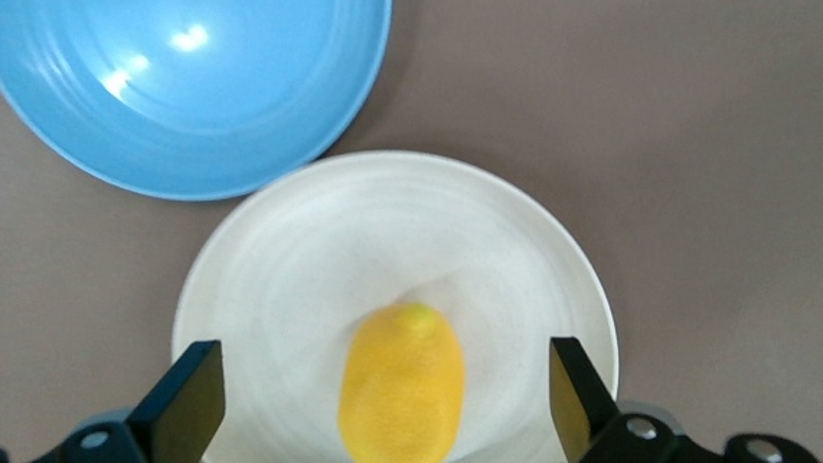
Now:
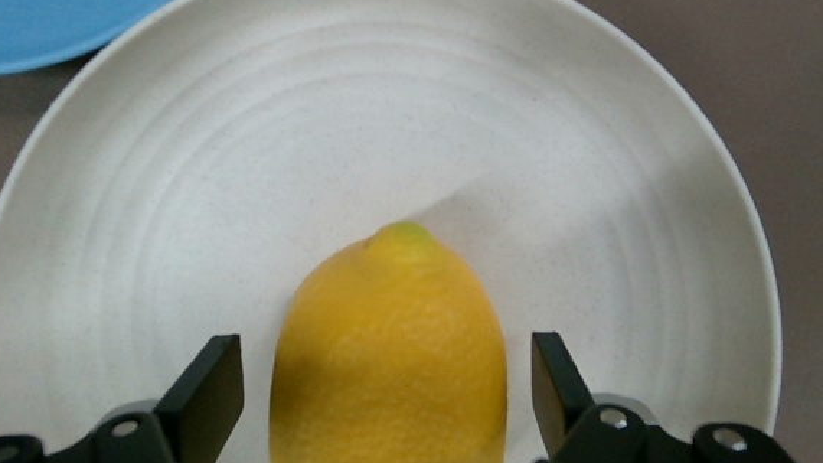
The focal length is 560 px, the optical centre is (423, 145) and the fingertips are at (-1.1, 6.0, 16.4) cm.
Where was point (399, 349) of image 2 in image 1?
[410, 375]
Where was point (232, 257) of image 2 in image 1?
[314, 300]
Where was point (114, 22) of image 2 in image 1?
[269, 172]
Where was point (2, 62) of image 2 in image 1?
[206, 193]
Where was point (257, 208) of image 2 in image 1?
[331, 276]
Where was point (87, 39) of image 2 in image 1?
[253, 183]
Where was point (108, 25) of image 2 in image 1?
[266, 174]
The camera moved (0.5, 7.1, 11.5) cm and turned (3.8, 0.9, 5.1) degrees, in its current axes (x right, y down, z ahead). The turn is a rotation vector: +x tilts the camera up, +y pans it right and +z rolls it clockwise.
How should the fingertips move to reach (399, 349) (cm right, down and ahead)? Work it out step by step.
Same point in image 1: (410, 375)
Lens distortion: small
Without the rotation = (410, 375) rotated by (-3.8, -0.9, -5.1) degrees = (423, 420)
Shift in y = 420 - 349 = 71 px
Pixels from centre = 420 - 145 = 275 px
Depth = (focal length · move down - pixels from centre · move ahead) / shift = (560 · 7.1 - 275 · 11.5) / 71 = (3976 - 3162.5) / 71 = 813.5 / 71 = 11.5 cm
Right of the camera = (x - centre x) · depth / focal length = (399 - 423) · 11.5 / 560 = -0.5 cm
Down from the camera = (y - centre y) · depth / focal length = (349 - 145) · 11.5 / 560 = 4.2 cm
Offset = (right, down, depth) - fingertips = (-0.5, 4.2, 11.5) - (-1.1, 6.0, 16.4) = (0.6, -1.8, -4.9) cm
Is that point where the fingertips would close? no
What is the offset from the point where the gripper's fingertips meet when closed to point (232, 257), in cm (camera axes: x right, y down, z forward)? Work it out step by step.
Same point in image 1: (314, 300)
Lens distortion: small
Without the rotation = (314, 300) rotated by (-3.8, -0.9, -5.1) degrees = (319, 351)
Shift in y = 351 - 257 = 94 px
Pixels from centre = 351 - 145 = 206 px
Depth = (focal length · move down - pixels from centre · move ahead) / shift = (560 · 7.1 - 206 · 11.5) / 94 = (3976 - 2369) / 94 = 1607 / 94 = 17.1 cm
Right of the camera = (x - centre x) · depth / focal length = (232 - 423) · 17.1 / 560 = -5.8 cm
Down from the camera = (y - centre y) · depth / focal length = (257 - 145) · 17.1 / 560 = 3.4 cm
Offset = (right, down, depth) - fingertips = (-5.8, 3.4, 17.1) - (-1.1, 6.0, 16.4) = (-4.7, -2.6, 0.7) cm
Is that point where the fingertips would close? no
